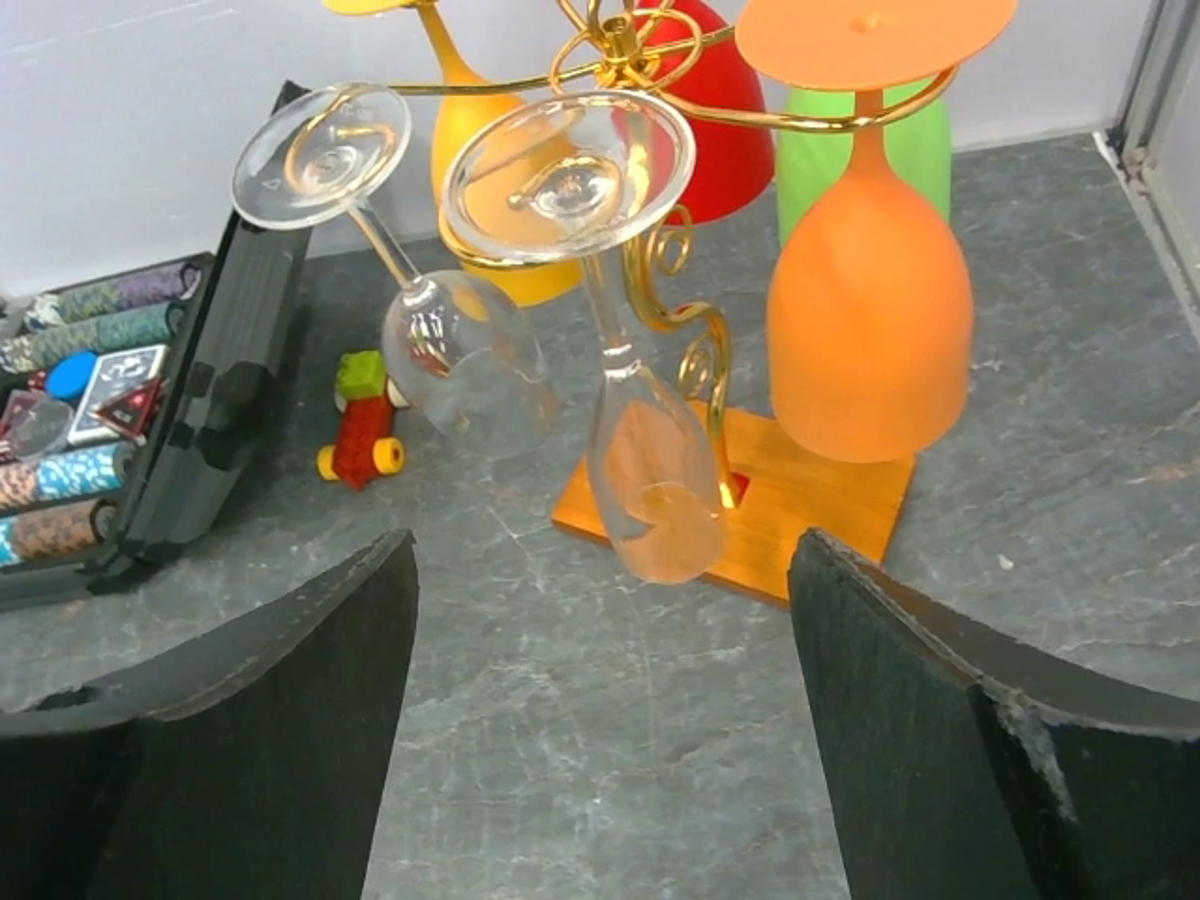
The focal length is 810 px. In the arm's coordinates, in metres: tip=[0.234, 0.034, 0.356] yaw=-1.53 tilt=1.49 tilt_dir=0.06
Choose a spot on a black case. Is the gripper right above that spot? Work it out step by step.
Black case: at (225, 355)
Where the gripper would land: (772, 844)
Error right in the picture ≈ -0.275 m
Error up in the picture ≈ 0.245 m
Picture right, in the arm's axes = (cos(yaw), sin(yaw)) = (cos(-1.53), sin(-1.53)) = (0.041, -0.999)
Picture up, in the arm's axes = (-sin(yaw), cos(yaw)) = (0.999, 0.041)
Move = error right × picture right + error up × picture up = -0.275 × (0.041, -0.999) + 0.245 × (0.999, 0.041) = (0.233, 0.285) m
Goal = tip + move = (0.234, 0.034) + (0.233, 0.285) = (0.467, 0.319) m
Length of the move = √(0.233² + 0.285²) = 0.368 m
Lined up (within 0.02 m)? 0.368 ≥ 0.02, so no
